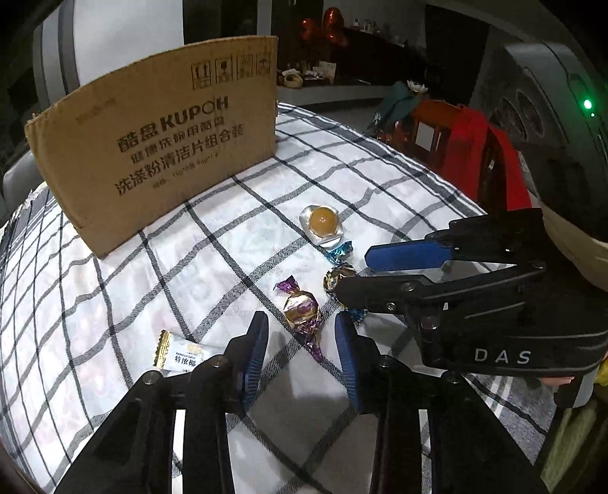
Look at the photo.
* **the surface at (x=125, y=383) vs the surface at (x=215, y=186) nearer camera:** the surface at (x=125, y=383)
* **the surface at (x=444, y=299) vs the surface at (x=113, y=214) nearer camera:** the surface at (x=444, y=299)
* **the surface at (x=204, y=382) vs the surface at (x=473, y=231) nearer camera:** the surface at (x=204, y=382)
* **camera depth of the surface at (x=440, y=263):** 12.4 centimetres
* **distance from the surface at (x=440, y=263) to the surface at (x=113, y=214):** 25.2 centimetres
